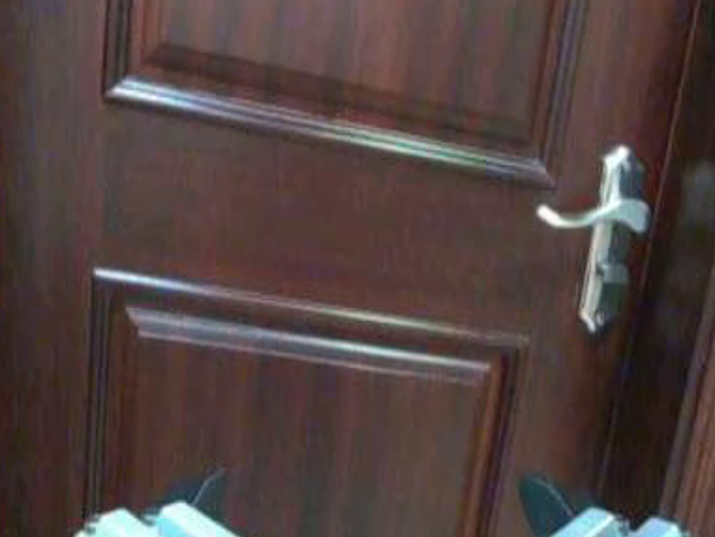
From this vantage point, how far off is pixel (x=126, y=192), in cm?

approximately 54.6 cm

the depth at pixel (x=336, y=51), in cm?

approximately 55.4 cm

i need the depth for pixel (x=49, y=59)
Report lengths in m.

approximately 0.519 m

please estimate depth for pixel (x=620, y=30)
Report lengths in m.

approximately 0.587 m

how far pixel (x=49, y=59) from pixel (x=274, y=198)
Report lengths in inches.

approximately 8.3 in

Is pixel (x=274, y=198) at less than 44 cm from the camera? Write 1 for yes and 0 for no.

0

